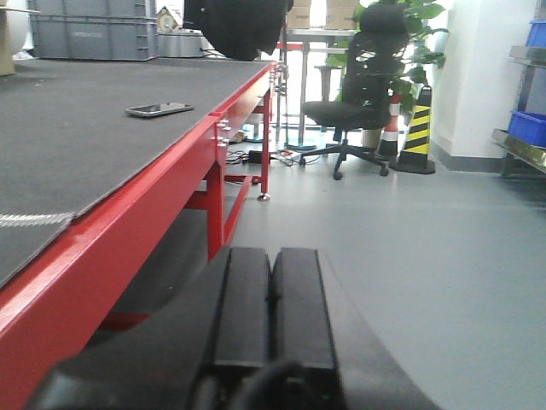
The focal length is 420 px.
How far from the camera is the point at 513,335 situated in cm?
143.3

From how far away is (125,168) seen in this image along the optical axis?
0.641 meters

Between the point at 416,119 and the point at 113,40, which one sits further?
the point at 416,119

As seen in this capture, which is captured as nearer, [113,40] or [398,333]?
[398,333]

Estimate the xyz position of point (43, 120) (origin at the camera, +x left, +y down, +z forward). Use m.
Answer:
(0.452, -0.131, 0.861)

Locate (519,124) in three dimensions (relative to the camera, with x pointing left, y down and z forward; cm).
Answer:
(-157.2, -37.4, 260.9)

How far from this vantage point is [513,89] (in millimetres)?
2825

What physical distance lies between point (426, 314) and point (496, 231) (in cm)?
90.4

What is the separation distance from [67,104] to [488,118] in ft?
9.253

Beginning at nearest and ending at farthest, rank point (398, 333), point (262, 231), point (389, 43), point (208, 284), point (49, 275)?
point (208, 284) → point (49, 275) → point (398, 333) → point (262, 231) → point (389, 43)

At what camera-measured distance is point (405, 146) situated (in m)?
3.058

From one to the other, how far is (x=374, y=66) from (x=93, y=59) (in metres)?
1.884

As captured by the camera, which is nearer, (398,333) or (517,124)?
(398,333)

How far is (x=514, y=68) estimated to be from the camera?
278.3 centimetres

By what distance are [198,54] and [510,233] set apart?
206.5 cm

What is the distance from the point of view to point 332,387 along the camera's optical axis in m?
0.072

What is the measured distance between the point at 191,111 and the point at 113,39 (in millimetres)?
1438

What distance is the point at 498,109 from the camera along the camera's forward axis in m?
2.888

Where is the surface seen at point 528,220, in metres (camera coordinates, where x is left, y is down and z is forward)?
(-1.427, 0.195, 2.284)

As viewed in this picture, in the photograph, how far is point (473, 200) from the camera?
2543 millimetres

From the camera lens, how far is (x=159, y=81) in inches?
61.87

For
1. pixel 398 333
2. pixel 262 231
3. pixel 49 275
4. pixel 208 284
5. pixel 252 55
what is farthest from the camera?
pixel 252 55
